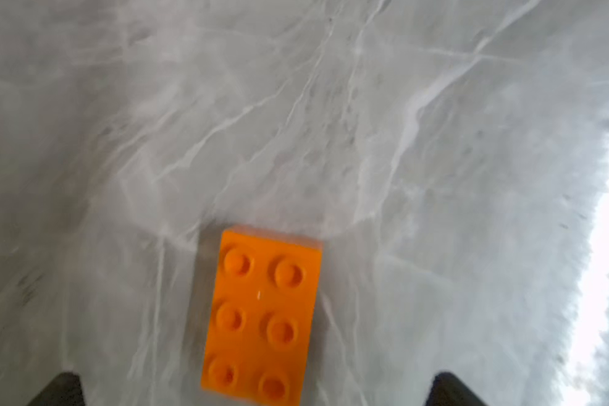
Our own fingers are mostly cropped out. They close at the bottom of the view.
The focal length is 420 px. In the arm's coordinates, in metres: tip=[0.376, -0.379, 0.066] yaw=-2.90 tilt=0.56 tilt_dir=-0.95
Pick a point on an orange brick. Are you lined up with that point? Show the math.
Orange brick: pixel (262, 318)
Going straight down, the gripper lands at: (277, 347)
Gap right in the picture ≈ -0.004 m
Gap up in the picture ≈ 0.007 m
Picture right, in the arm's axes = (cos(yaw), sin(yaw)) = (cos(-2.90), sin(-2.90)) = (-0.971, -0.239)
Picture up, in the arm's axes = (-sin(yaw), cos(yaw)) = (0.239, -0.971)
Move = gap right · picture right + gap up · picture up = -0.004 · (-0.971, -0.239) + 0.007 · (0.239, -0.971) = (0.006, -0.006) m
Target = tip + move = (0.376, -0.379) + (0.006, -0.006) = (0.382, -0.385) m
Length of the move = √(0.006² + (-0.006)²) = 0.008 m
Lined up (within 0.02 m)? 0.008 < 0.02, so yes
